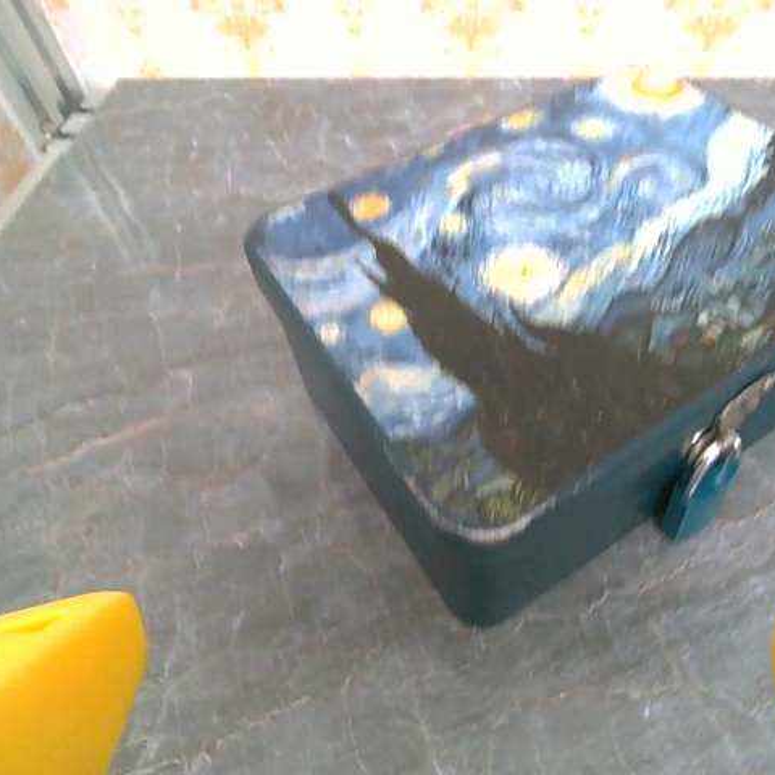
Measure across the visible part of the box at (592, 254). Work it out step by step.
Actual span: about 15.5 cm
Opposite edges: (526, 107), (712, 518)
Apparent span = sqrt((712 - 526)^2 + (518 - 107)^2) = 451 px
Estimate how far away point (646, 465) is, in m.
0.155
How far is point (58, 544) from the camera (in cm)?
21.6
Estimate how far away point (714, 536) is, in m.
0.209
